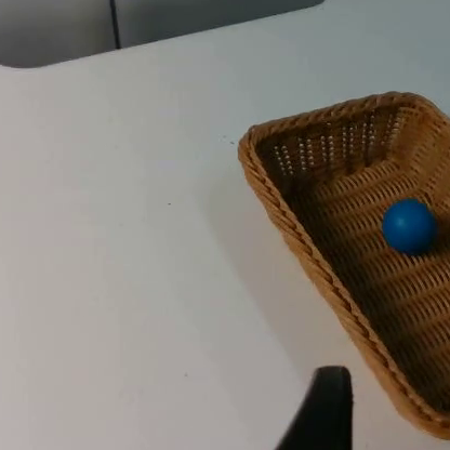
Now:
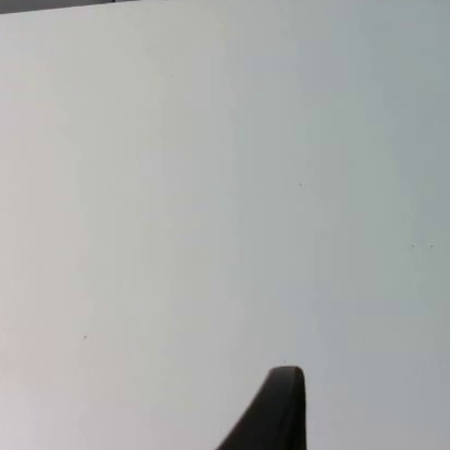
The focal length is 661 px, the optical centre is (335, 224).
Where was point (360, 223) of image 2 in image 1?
[46, 389]
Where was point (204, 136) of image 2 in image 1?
out of view
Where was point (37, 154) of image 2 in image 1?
out of view
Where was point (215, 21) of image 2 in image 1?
out of view
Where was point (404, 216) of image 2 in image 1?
[99, 366]
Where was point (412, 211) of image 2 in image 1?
[109, 355]
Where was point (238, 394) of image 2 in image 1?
out of view
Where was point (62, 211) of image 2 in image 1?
out of view
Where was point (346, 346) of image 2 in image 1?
out of view
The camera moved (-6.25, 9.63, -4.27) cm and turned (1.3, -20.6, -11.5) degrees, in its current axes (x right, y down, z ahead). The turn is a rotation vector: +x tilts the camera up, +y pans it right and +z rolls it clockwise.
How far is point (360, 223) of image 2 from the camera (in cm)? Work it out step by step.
In image 1: (46, 389)
Lens distortion: small
Corrected for the turn = (46, 389) rotated by (-1.3, 20.6, 11.5) degrees = (273, 356)
Shift in y = 356 − 223 = 133 px
Pixels from centre = 356 − 224 = 132 px
Depth = (focal length × move down − pixels from centre × move ahead) / shift = (661 × 9.63 − 132 × (-4.27)) / 133 = (6365.43 − (-563.64)) / 133 = 6929.07 / 133 = 52.1 cm
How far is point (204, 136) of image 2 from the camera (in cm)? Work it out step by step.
In image 1: out of view, so can't triangulate
Depth ≈ 58.7 cm
